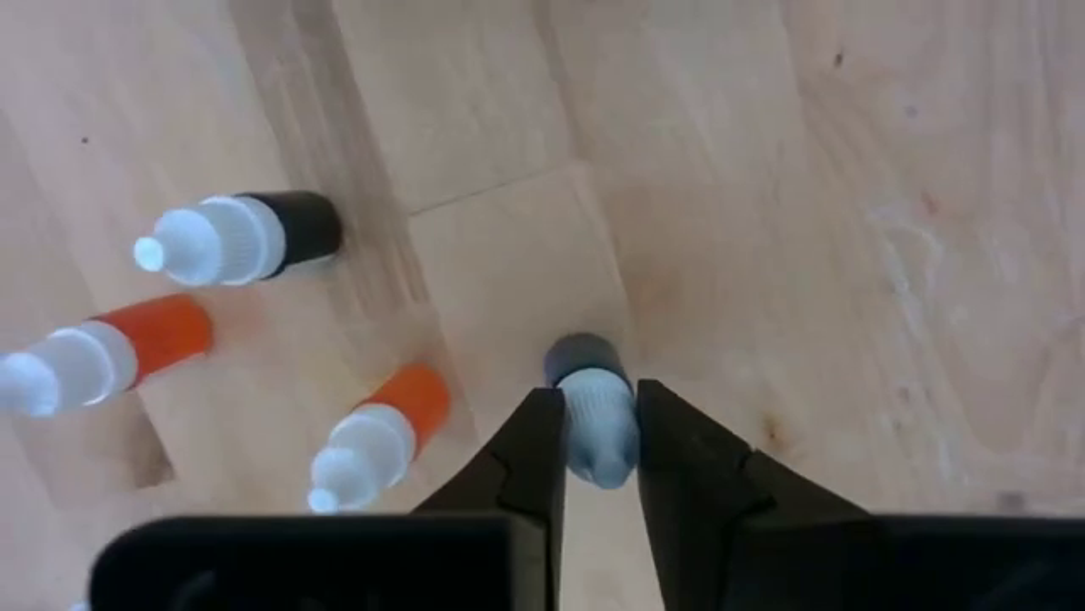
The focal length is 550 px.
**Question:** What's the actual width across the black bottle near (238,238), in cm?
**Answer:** 1.7 cm

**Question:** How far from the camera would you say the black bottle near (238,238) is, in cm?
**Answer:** 10.2 cm

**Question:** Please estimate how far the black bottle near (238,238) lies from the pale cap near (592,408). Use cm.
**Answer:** 7.3 cm

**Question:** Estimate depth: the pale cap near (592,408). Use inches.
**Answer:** 4.0 in

